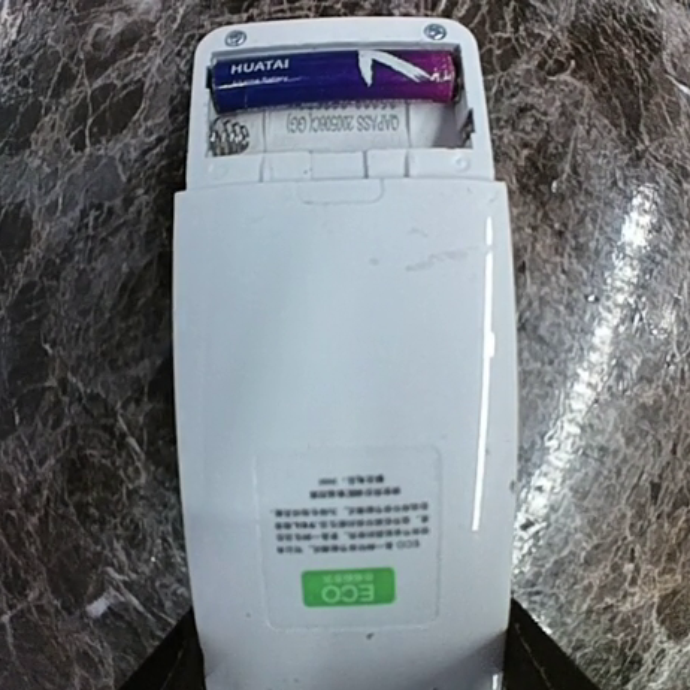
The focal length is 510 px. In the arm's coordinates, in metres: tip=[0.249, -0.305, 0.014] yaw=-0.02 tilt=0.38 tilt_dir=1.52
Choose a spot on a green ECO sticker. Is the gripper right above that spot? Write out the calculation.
Green ECO sticker: pixel (327, 589)
Where the gripper would land: (354, 631)
Offset right in the picture: about -0.004 m
Offset up in the picture: about 0.018 m
Picture right, in the arm's axes = (cos(yaw), sin(yaw)) = (cos(-0.02), sin(-0.02)) = (1.000, -0.020)
Picture up, in the arm's axes = (-sin(yaw), cos(yaw)) = (0.020, 1.000)
Move = offset right * picture right + offset up * picture up = -0.004 * (1.000, -0.020) + 0.018 * (0.020, 1.000) = (-0.004, 0.018) m
New position = tip + move = (0.249, -0.305) + (-0.004, 0.018) = (0.245, -0.287) m
Length of the move = sqrt((-0.004)^2 + 0.018^2) = 0.018 m
Lined up (within 0.02 m)? 0.018 < 0.02, so yes
